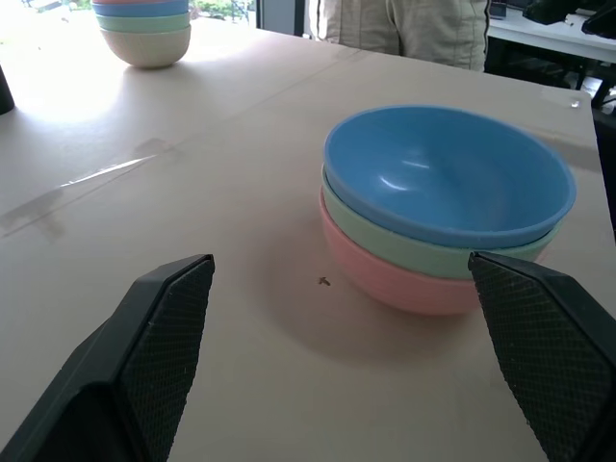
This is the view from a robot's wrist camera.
[INFO] the green bowl seen at <424, 252> camera depth: 17.1 centimetres
[INFO] point <49, 199> or point <487, 240> nearer camera: Point <487, 240>
[INFO] the pink bowl seen at <394, 284> observed depth: 19.1 centimetres
